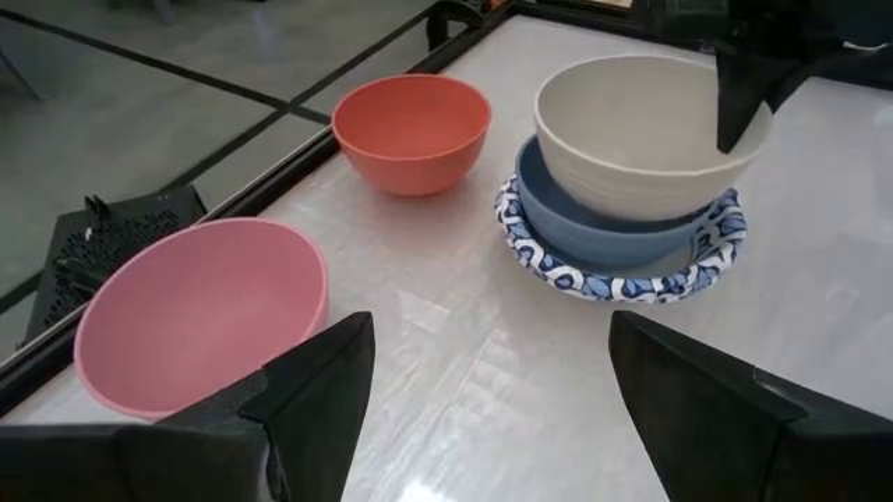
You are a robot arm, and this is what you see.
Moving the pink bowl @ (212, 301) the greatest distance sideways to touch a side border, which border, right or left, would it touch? right
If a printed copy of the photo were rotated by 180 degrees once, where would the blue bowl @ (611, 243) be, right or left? left
